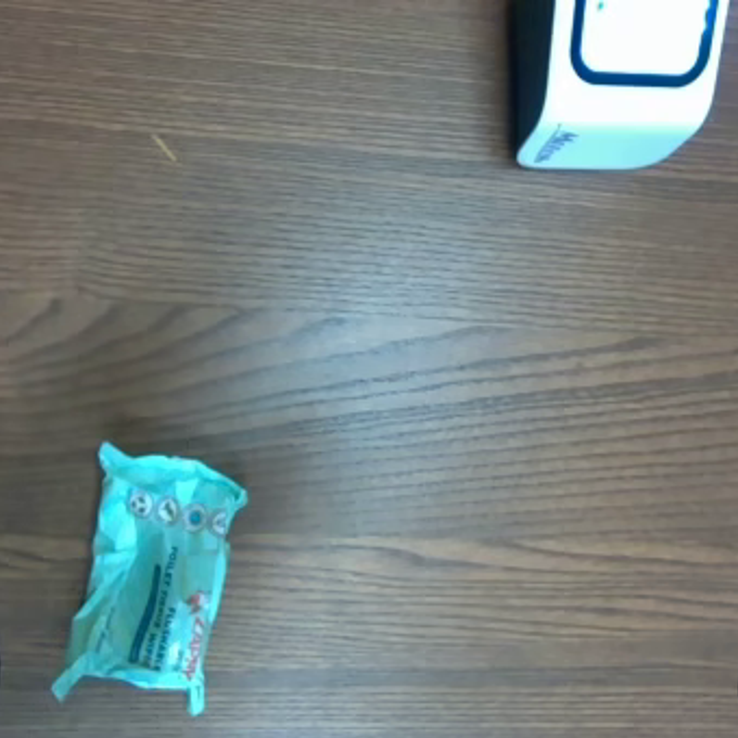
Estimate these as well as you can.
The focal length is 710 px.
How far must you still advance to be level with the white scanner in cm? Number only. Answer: 30.3
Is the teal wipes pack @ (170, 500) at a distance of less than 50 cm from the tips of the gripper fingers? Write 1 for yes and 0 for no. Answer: 1
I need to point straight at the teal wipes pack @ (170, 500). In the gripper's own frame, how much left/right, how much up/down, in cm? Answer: left 9.4, down 13.0
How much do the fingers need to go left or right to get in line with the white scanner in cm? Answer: right 12.2
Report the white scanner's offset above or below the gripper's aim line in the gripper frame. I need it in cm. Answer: up 6.9
